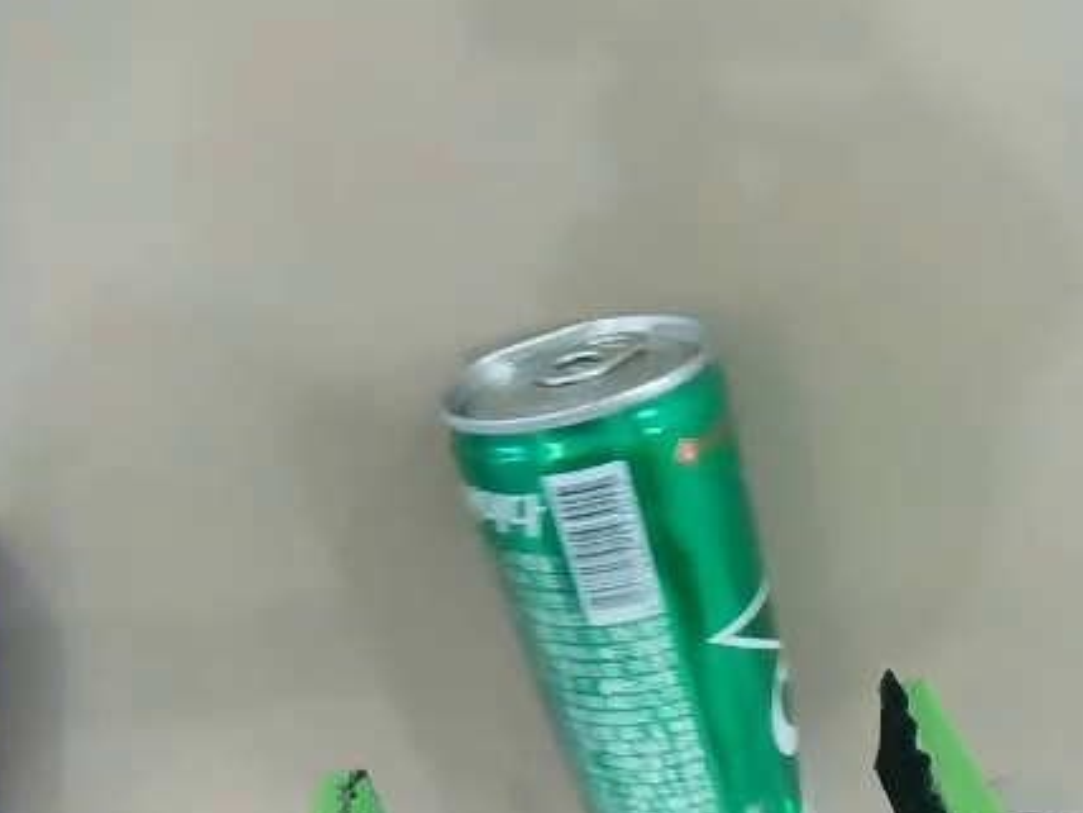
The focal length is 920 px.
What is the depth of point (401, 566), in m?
0.213
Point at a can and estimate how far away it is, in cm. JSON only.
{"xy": [595, 452], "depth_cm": 14.7}
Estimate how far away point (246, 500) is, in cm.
20.5
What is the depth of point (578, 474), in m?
0.148
